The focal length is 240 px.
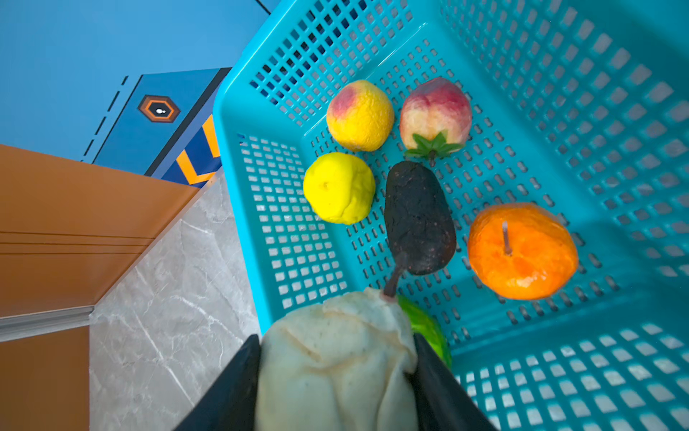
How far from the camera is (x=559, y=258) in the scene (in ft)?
0.471

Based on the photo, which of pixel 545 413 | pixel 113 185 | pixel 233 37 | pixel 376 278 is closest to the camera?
pixel 545 413

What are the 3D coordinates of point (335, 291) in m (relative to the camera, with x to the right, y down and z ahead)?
(-0.001, 0.075, 0.234)

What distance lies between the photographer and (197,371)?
393 mm

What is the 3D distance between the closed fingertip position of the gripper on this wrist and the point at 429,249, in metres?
0.107

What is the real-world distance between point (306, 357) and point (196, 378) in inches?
17.29

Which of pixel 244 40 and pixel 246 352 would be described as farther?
pixel 244 40

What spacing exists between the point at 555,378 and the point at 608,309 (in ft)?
0.203

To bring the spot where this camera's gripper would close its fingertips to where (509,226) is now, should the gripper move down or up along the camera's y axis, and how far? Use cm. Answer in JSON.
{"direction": "up", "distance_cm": 3.9}

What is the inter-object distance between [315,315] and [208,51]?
13.45 inches

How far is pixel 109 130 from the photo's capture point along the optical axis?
0.331 metres

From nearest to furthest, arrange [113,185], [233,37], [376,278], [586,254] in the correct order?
[586,254] < [376,278] < [233,37] < [113,185]

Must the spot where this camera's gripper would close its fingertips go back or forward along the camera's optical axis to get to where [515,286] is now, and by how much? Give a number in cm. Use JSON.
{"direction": "forward", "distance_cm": 5.9}

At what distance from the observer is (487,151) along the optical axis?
209mm

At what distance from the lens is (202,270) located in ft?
1.376

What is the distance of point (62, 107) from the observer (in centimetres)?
28.8

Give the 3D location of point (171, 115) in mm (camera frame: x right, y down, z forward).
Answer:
(-238, -125, 348)

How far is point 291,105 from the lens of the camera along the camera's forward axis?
288 mm

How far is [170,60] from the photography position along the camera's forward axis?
0.961ft

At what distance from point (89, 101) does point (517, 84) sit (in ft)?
1.485

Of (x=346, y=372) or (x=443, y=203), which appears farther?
(x=443, y=203)

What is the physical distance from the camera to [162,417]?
0.429 m

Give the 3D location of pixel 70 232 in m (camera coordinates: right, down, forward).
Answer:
(-0.504, 0.042, 0.456)

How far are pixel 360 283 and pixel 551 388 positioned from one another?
15.4 cm

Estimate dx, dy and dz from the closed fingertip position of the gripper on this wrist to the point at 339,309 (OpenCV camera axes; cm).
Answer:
(0.2, -1.7, -0.8)

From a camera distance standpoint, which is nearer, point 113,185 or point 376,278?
point 376,278

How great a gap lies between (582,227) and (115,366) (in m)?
0.854
